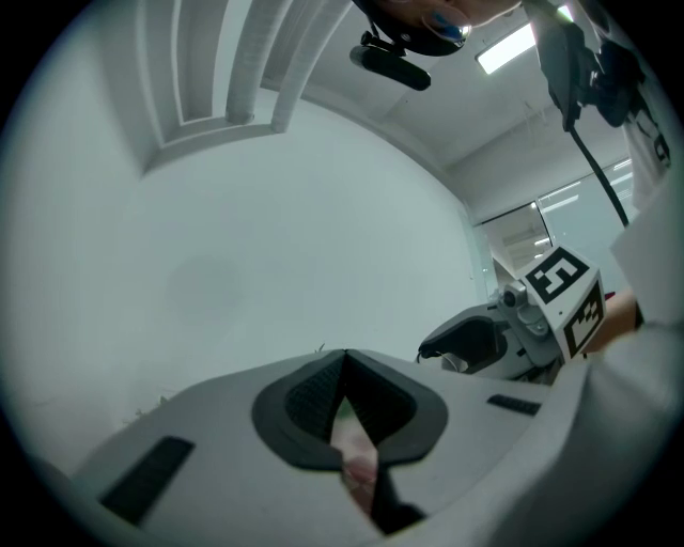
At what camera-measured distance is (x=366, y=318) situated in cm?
60.3

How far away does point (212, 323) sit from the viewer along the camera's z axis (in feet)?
1.161

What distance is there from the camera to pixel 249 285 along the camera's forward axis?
1.402 ft

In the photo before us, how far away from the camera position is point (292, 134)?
24.86 inches

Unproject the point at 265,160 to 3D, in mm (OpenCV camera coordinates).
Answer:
(-308, -446, 533)

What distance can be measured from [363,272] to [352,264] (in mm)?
63

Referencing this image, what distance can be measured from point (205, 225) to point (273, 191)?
259 millimetres

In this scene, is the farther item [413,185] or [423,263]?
[413,185]

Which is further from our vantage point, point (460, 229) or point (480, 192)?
point (480, 192)

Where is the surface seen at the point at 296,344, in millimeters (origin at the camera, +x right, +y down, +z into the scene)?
(-140, 220, 454)

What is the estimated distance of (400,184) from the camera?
3.284ft

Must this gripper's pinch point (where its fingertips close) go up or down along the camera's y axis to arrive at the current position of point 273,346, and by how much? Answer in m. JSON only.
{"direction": "down", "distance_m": 0.162}

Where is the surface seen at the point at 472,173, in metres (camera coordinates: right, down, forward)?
(2.189, -1.663, 2.017)

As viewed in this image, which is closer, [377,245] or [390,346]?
[390,346]

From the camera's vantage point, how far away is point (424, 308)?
81.5 centimetres

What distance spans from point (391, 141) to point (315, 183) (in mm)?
1117

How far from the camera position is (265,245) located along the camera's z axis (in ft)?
1.561

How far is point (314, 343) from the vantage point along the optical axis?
0.482m

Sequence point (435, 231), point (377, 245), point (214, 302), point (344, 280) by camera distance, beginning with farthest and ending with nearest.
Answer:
point (435, 231), point (377, 245), point (344, 280), point (214, 302)

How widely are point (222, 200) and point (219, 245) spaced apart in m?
0.159

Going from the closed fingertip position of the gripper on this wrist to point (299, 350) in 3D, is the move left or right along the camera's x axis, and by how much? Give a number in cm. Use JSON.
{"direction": "left", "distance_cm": 13.8}

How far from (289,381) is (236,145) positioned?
80.5 centimetres

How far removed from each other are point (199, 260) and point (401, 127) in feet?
8.146

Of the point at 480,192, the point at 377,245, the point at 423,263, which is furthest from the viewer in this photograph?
the point at 480,192

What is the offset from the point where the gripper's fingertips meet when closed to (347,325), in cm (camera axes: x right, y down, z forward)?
(1.0, 13.7, 44.8)

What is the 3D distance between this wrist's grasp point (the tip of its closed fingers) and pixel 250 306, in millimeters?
410

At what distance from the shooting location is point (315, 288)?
0.529 m
